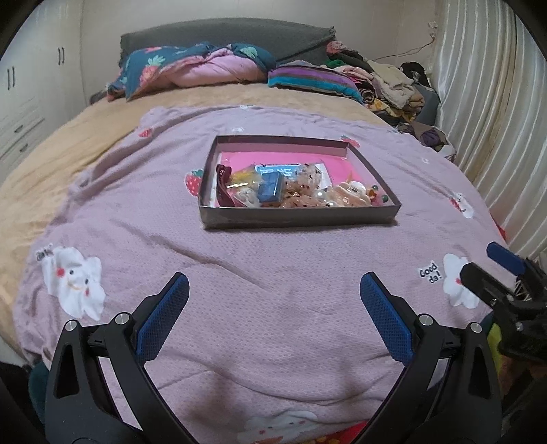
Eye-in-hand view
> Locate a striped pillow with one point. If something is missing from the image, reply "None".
(x=311, y=80)
